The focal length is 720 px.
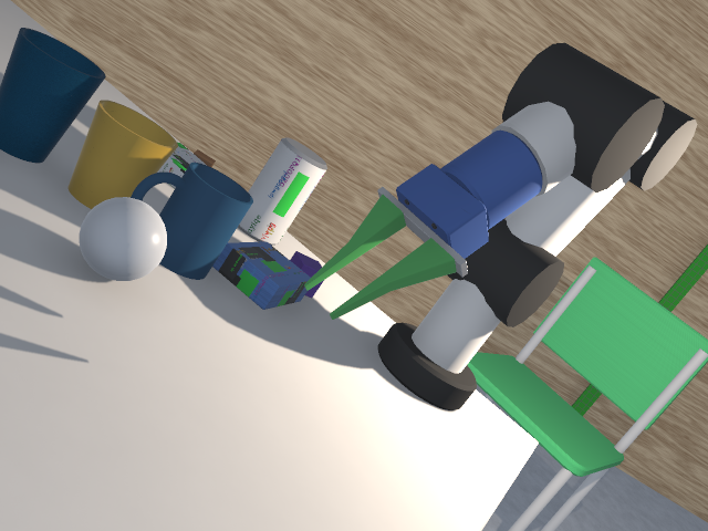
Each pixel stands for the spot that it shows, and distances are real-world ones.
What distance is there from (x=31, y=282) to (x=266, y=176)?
401 millimetres

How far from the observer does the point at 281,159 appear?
33.83 inches

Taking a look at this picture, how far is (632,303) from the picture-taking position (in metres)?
2.061

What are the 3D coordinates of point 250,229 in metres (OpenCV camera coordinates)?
(-0.126, -0.044, 0.878)

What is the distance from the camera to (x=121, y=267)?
0.550 meters

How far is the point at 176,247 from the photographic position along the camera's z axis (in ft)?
2.149

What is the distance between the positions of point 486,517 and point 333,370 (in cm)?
19.0

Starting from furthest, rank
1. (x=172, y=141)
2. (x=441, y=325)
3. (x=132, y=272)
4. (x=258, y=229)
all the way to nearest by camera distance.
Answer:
(x=258, y=229) > (x=441, y=325) > (x=172, y=141) > (x=132, y=272)

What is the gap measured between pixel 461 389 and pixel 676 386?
1.426 m

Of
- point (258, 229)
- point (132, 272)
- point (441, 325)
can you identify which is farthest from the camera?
point (258, 229)

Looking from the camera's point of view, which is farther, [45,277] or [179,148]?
[179,148]

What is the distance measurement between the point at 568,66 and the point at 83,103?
437 mm

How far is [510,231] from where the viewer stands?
753 mm

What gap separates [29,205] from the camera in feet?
1.987

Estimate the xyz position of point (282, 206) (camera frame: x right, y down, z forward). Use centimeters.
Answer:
(-8.6, -7.1, 87.1)

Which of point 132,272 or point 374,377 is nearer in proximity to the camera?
point 132,272

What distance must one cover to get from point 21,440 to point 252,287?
0.355m

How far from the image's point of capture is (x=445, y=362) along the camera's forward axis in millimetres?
773

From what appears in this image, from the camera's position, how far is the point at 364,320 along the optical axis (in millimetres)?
873

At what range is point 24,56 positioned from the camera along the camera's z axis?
0.636m

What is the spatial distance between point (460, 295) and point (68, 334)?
0.414m

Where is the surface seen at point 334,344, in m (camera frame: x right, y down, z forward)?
(-0.020, 0.082, 0.747)
